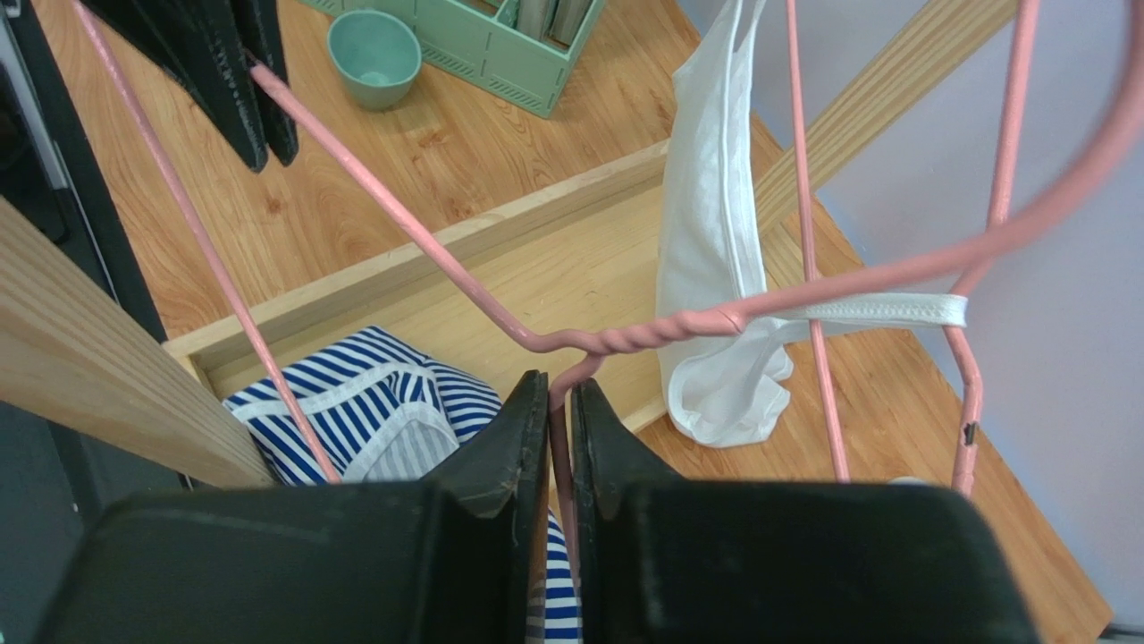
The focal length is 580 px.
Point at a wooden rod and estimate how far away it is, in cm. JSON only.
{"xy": [89, 374], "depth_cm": 14.4}
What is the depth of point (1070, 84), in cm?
49.0
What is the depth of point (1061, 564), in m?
0.61
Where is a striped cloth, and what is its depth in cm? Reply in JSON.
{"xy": [399, 408], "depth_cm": 39.6}
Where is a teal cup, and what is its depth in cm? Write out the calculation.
Location: (371, 41)
Endpoints: (339, 73), (414, 36)
Size in pixels = sqrt((414 - 339)^2 + (73 - 36)^2) = 84 px
Actual size: about 8.5 cm
Distance from the camera = focal length * actual size / size in pixels = 580 * 8.5 / 84 = 58.7 cm
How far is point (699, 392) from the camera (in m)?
0.30
